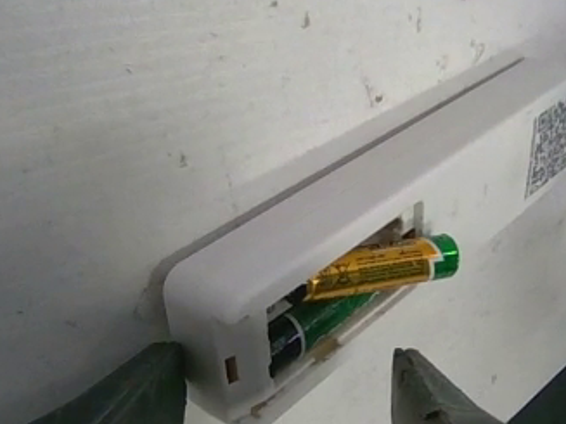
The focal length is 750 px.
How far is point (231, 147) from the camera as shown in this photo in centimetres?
15.2

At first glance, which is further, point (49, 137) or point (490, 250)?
point (490, 250)

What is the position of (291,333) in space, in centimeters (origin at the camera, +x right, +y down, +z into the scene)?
(0.2, 2.4, 14.7)

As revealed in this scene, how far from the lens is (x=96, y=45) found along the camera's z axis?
0.12m

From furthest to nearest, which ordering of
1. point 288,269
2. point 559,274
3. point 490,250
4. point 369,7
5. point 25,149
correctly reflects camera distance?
point 559,274, point 490,250, point 369,7, point 288,269, point 25,149

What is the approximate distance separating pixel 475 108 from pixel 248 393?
0.332ft

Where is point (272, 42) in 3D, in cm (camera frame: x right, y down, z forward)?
(-0.2, -3.3, 15.1)

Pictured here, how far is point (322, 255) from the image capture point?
14.5 cm

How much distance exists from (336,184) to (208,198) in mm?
30

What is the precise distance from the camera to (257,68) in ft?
0.49

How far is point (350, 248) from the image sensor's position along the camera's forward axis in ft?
0.50

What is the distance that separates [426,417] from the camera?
101mm

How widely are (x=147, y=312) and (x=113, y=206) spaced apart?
0.03 meters

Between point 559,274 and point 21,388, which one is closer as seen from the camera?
point 21,388

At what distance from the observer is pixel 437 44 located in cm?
19.4

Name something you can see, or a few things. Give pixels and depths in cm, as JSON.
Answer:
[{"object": "white remote control", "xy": [397, 187], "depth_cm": 16.3}, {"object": "blackish-green battery", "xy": [317, 326], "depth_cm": 15.2}, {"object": "copper-gold battery", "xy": [388, 267], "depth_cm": 15.6}]

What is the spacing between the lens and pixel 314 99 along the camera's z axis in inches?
6.52
